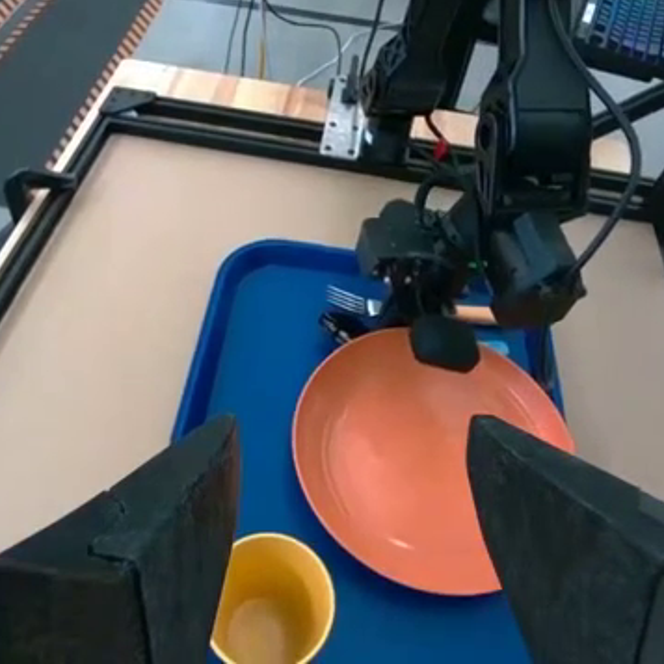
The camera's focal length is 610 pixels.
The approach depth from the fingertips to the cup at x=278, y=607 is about 28.5 centimeters.
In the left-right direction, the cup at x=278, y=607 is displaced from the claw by 3.0 centimeters to the left.
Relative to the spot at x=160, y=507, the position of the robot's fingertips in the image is higher.
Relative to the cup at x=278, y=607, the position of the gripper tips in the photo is higher.
